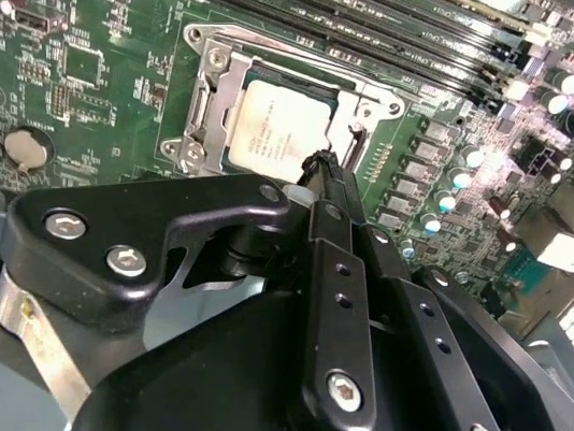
Operator: camera distance: the spot at pixel (130,2) less than the spot at pixel (377,153)?
Robot: yep
Operator: How far back from the lens is the spot at pixel (142,91), in cm? Roughly is fine. Leave out the unit.
Robot: 20
Operator: Tell me how far into the scene the spot at pixel (571,115) sits, measured from the camera. [cm] Roughly is fine. Leave out the unit.
Robot: 19
Operator: Of the spot at pixel (242,154) and the spot at pixel (411,5), which has the smaller depth?
Robot: spot at pixel (411,5)
Operator: Compute the norm of the vector from the spot at pixel (130,2) to the spot at pixel (571,115). [cm] Roughly is fine. Leave out the unit.
Robot: 20
Operator: What's the 3D distance the spot at pixel (411,5) to the spot at pixel (238,124), in cm? Roughly is fine. Leave out the unit.
Robot: 9
Operator: Tell me how far into the scene the spot at pixel (238,124) sits, measured from the camera. [cm] Roughly is fine. Leave out the unit.
Robot: 20
